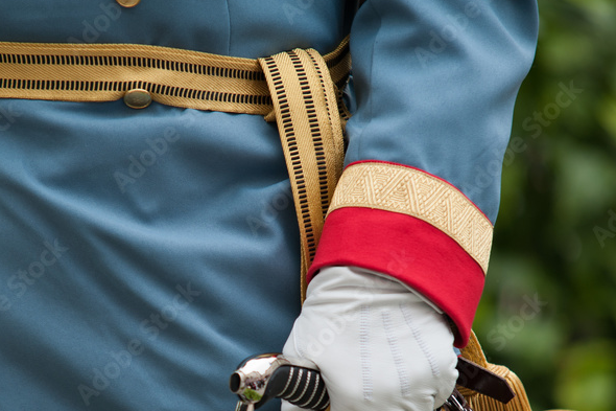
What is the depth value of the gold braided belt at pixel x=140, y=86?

1035 millimetres

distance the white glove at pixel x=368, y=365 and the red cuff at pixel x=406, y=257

81 millimetres

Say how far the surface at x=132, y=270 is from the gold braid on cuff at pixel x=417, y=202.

209 millimetres

